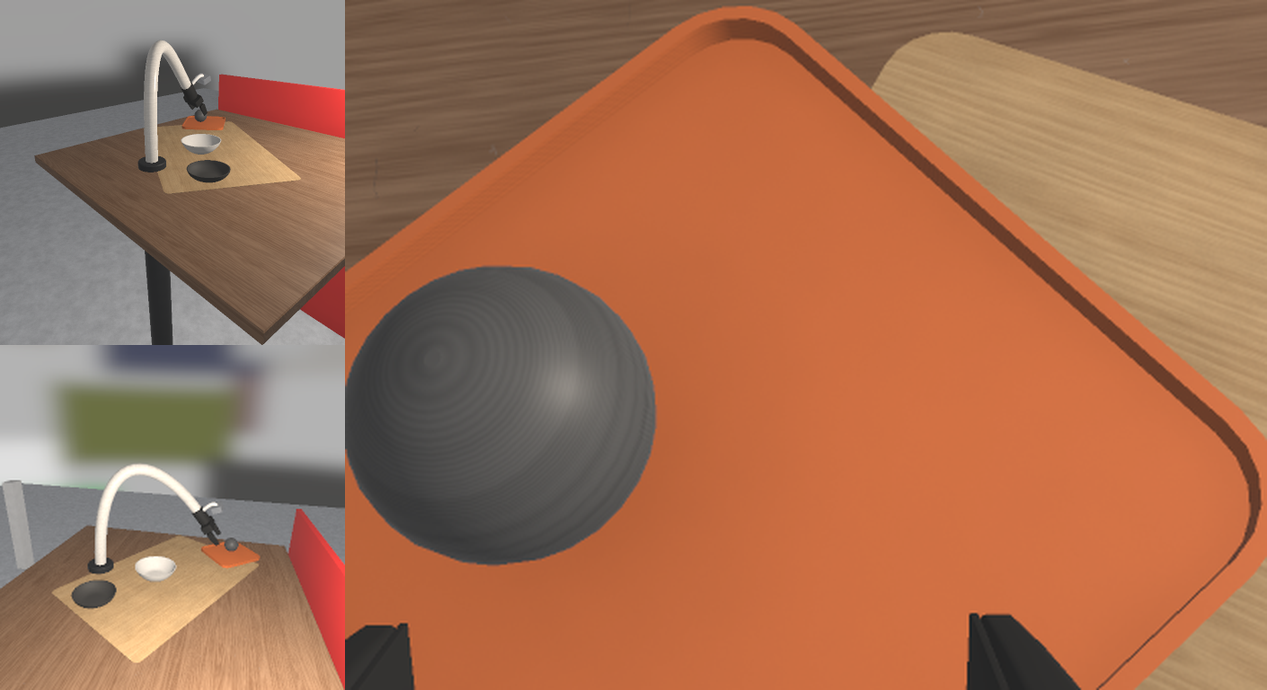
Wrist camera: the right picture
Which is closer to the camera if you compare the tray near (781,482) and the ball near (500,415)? ball
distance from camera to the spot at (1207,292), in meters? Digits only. 0.206
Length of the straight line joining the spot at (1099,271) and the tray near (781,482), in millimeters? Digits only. 84
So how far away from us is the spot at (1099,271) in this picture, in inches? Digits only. 8.3
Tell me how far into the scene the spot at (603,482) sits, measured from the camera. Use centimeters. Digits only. 17.0
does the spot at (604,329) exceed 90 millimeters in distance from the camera yes
